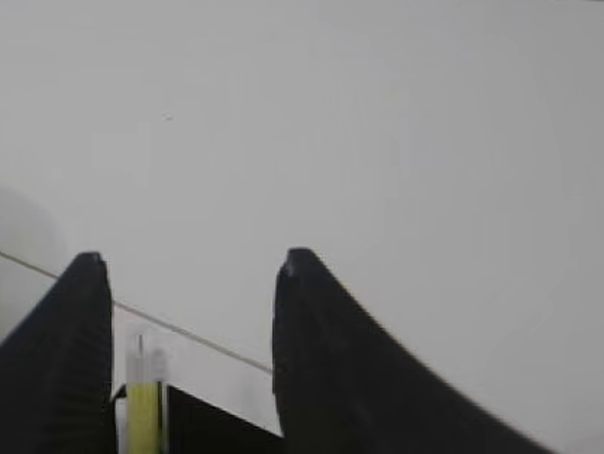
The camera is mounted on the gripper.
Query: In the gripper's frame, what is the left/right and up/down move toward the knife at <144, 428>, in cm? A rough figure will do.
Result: 1 centimeter left, 8 centimeters down
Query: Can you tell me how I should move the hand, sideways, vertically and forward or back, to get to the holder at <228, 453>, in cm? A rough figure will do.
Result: 1 centimeter right, 9 centimeters down, 4 centimeters forward
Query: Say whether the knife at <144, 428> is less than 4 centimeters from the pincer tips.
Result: no
